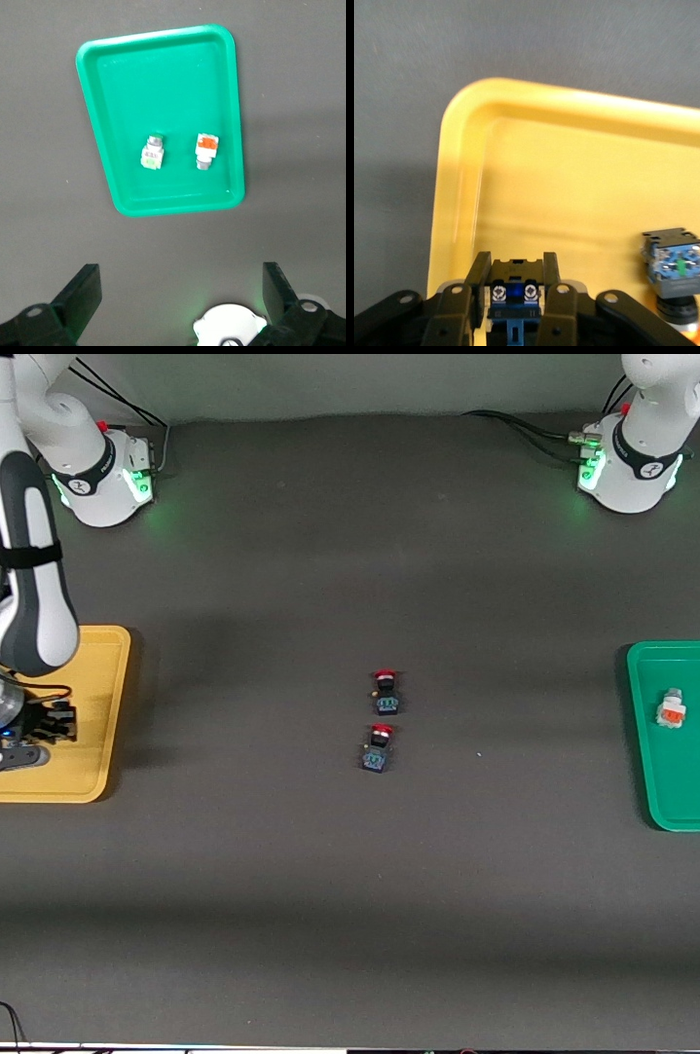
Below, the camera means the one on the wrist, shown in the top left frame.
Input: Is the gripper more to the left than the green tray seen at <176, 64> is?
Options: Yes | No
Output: No
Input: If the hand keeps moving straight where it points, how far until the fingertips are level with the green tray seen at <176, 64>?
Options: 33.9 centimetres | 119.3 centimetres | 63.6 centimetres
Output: 33.9 centimetres
